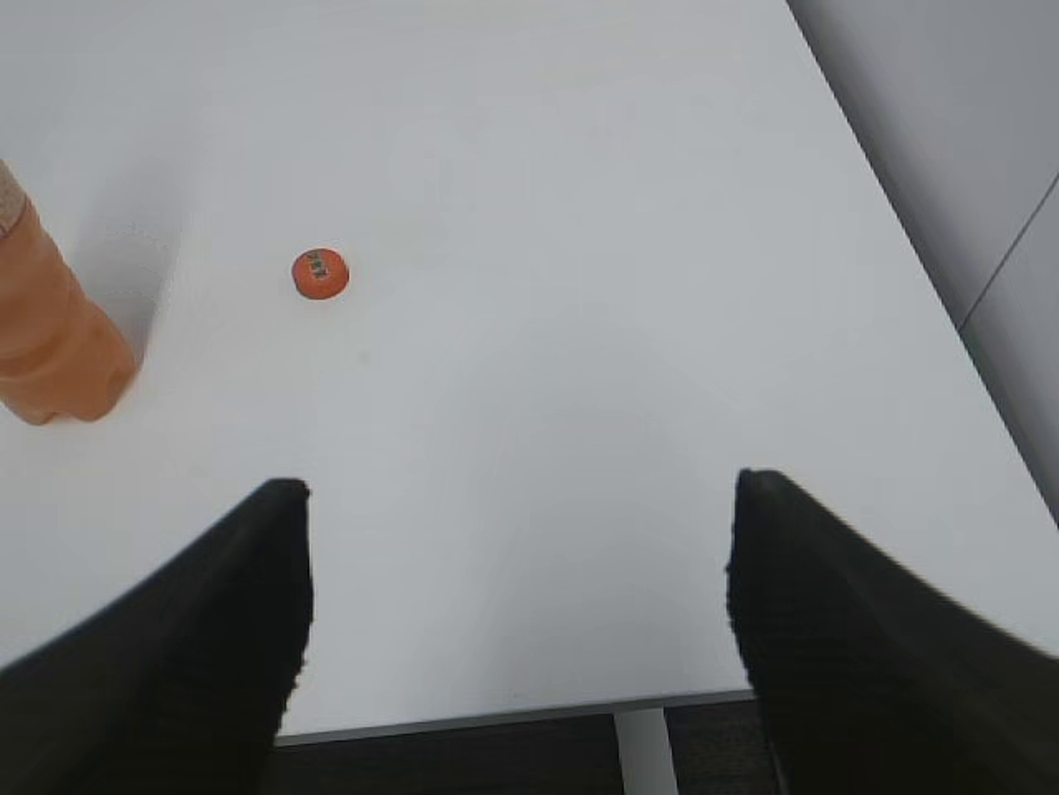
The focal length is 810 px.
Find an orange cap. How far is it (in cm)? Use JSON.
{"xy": [321, 274], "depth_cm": 45.5}
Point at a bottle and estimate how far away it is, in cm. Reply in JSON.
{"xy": [68, 363], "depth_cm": 39.2}
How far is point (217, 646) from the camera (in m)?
0.087
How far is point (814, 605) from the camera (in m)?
0.092
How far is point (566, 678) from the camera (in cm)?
34.2
